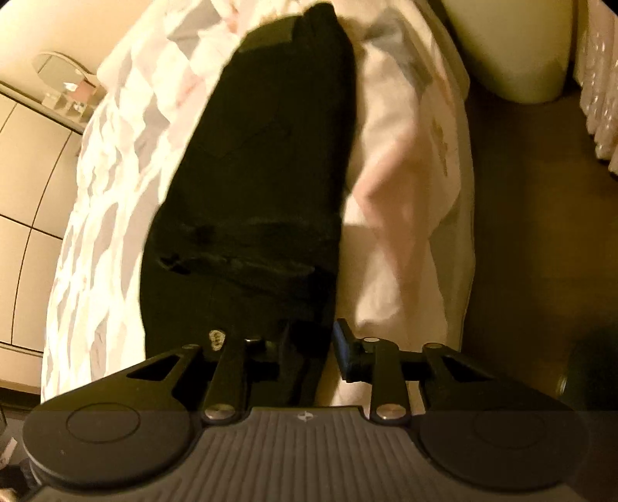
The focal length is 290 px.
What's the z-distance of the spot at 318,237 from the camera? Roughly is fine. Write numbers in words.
Seven inches

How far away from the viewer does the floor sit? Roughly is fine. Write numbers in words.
Twenty-two inches

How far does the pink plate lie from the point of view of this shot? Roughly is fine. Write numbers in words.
Pink plate not found

